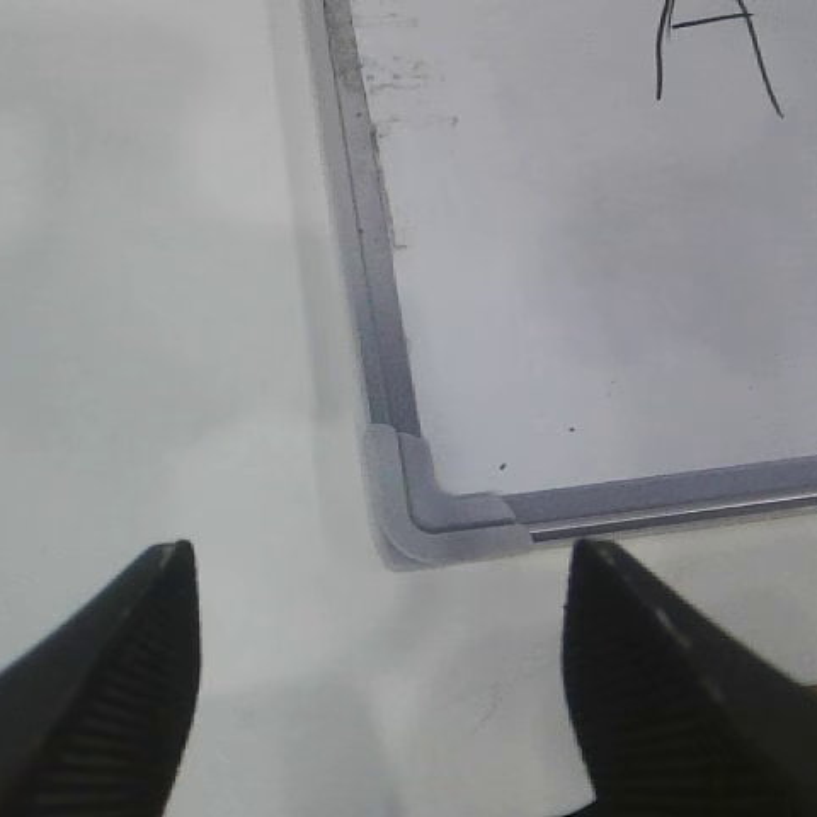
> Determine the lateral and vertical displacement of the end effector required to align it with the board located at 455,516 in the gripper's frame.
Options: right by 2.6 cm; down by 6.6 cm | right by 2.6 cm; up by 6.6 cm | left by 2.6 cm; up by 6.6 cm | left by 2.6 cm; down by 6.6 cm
right by 2.6 cm; down by 6.6 cm
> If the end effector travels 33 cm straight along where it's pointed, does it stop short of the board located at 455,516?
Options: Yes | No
No
